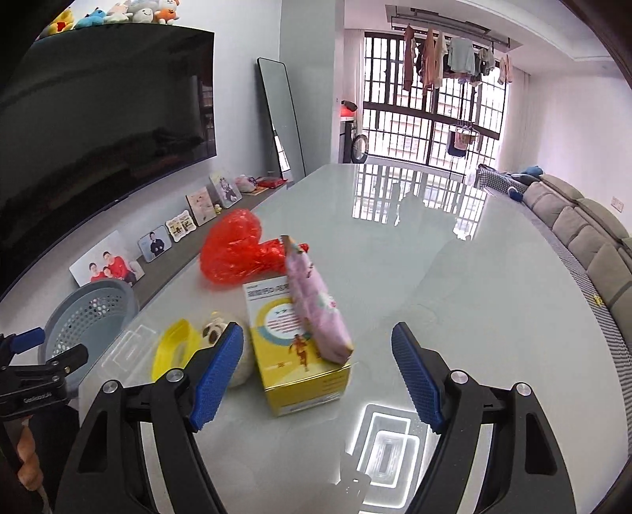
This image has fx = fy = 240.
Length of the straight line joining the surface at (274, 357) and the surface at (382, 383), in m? about 0.120 m
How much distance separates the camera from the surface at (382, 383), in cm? about 22.1 cm
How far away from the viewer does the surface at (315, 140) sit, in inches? about 80.2 in
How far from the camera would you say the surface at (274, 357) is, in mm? about 172 mm
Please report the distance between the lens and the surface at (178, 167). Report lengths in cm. about 100.5 cm
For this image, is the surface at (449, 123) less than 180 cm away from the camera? no
